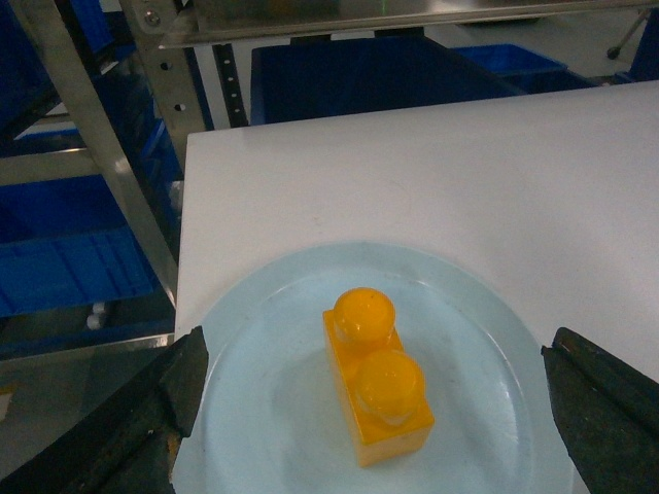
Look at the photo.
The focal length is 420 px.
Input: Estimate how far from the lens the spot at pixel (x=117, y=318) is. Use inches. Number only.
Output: 33.0
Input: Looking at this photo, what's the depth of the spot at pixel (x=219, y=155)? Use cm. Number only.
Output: 34.7
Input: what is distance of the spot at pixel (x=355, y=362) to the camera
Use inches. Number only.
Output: 6.7
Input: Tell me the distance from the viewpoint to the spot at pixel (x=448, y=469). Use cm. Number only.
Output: 18.2
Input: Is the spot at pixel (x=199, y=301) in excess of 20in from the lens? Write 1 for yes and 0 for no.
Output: 0
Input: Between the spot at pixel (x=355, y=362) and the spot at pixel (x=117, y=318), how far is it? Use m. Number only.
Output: 0.806
